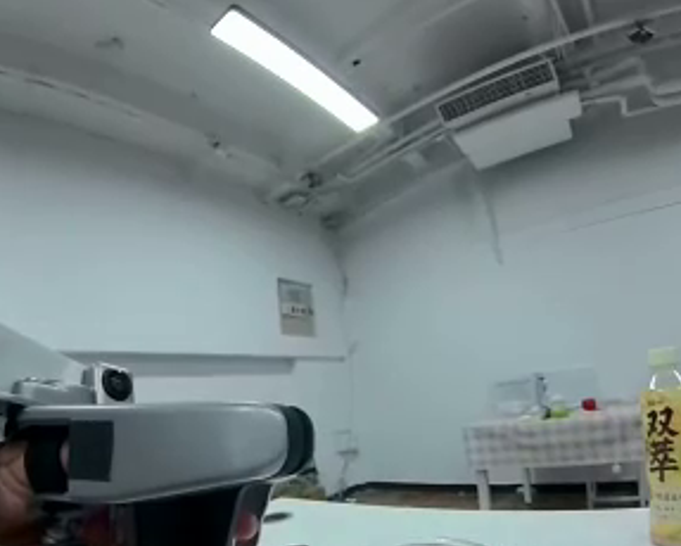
Is the spot at <169, 145> set back farther from the camera than the yellow drink bottle near <675, 449>?
a) Yes
b) No
Answer:
a)
Please compute the straight-line distance between the yellow drink bottle near <675, 449> and the spot at <179, 373>.
a) 9 ft
b) 4 ft
c) 6 ft
d) 15 ft
Answer:
a)
For this image, determine the depth of the spot at <354, 499>.
a) 5 ft
b) 21 ft
c) 10 ft
Answer:
c)
Find the distance between the spot at <603, 309> and the camera.
a) 7 ft
b) 12 ft
Answer:
a)
The spot at <357, 264> — depth?
a) 21 ft
b) 13 ft
Answer:
b)
Report the depth value at the spot at <179, 373>.
a) 3 ft
b) 5 ft
c) 15 ft
d) 8 ft
Answer:
d)
